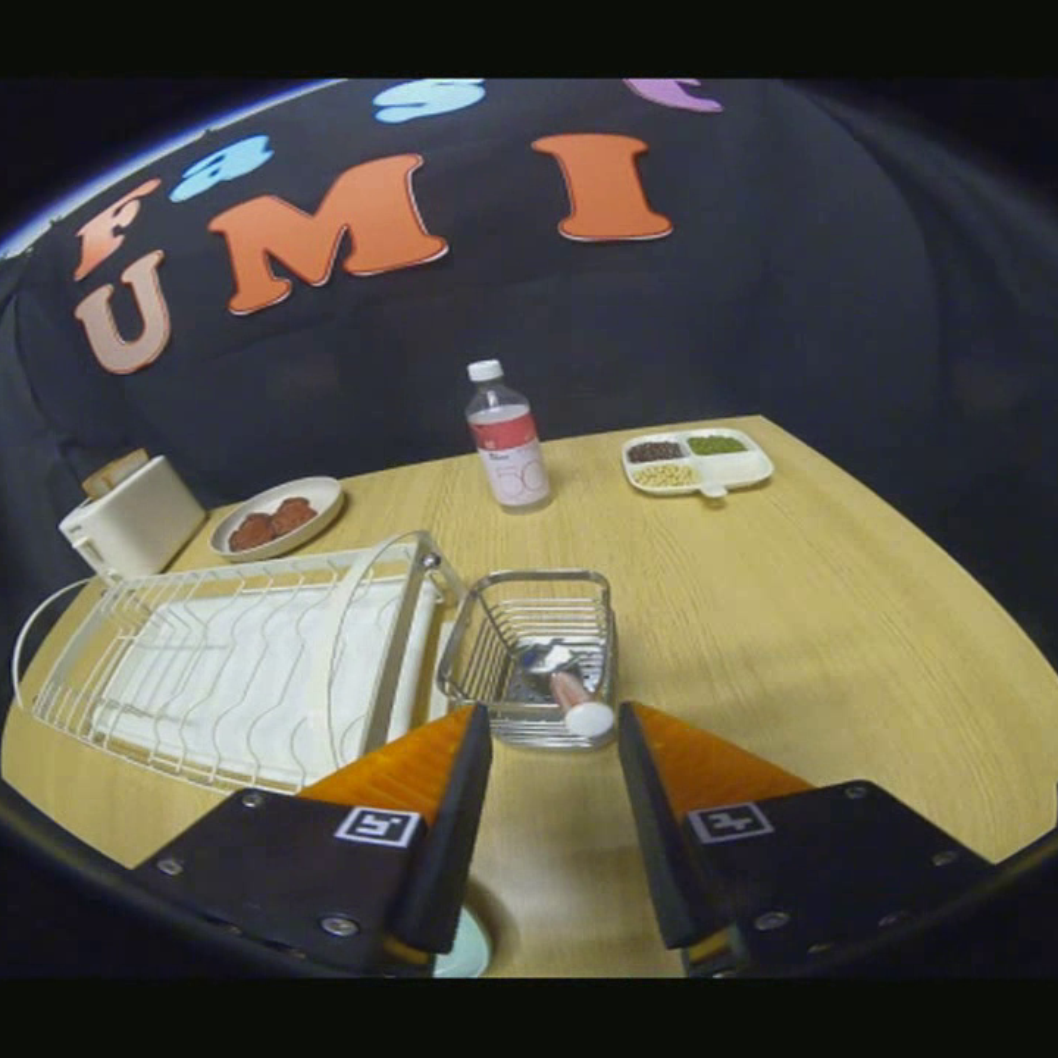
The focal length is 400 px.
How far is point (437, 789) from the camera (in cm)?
8.8
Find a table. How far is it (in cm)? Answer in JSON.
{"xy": [833, 648], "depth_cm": 22.3}
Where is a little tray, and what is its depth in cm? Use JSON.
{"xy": [698, 462], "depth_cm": 45.4}
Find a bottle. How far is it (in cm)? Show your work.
Pixel: (507, 438)
Edges: (483, 360), (528, 511)
Span in pixels = sqrt((528 - 483)^2 + (511 - 360)^2) = 158 px
True span ≈ 16.6 cm
Depth = focal length * true span / span in pixels = 400 * 16.6 / 158 = 42.0 cm
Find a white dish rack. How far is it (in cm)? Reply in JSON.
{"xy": [244, 661], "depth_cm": 28.8}
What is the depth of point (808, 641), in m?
0.235
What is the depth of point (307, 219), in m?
0.382
